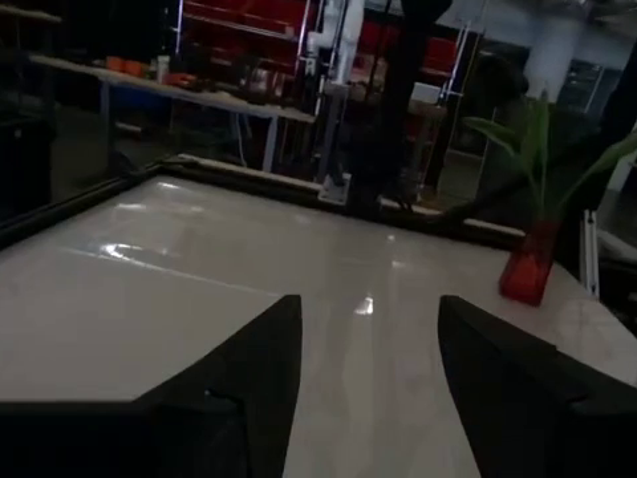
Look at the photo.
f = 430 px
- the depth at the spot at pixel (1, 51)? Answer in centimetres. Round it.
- Approximately 317 cm
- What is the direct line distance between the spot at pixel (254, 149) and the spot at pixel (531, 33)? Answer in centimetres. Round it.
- Approximately 322 cm
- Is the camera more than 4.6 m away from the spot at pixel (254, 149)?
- No
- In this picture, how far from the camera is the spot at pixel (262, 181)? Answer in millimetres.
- Approximately 813 mm
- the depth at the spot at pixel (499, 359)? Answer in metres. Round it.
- Approximately 0.07 m
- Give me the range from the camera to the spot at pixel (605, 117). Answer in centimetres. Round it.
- Approximately 65 cm
